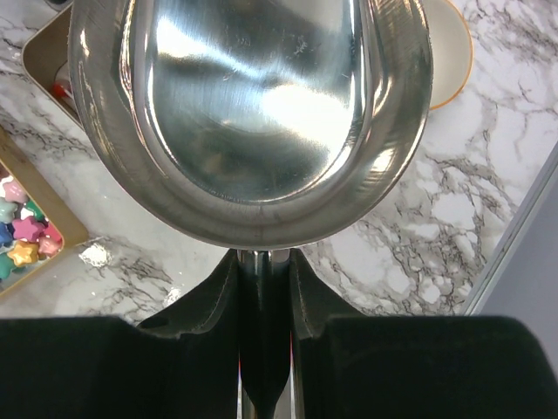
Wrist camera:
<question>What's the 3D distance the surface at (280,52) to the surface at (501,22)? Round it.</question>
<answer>roughly 41 cm</answer>
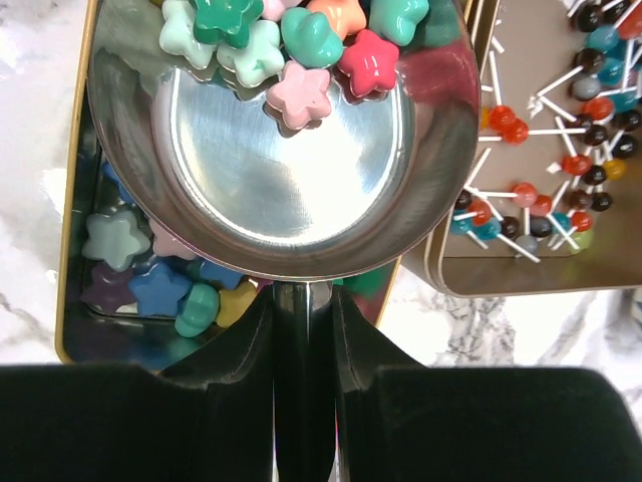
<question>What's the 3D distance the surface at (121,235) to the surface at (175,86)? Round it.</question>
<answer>roughly 6 cm</answer>
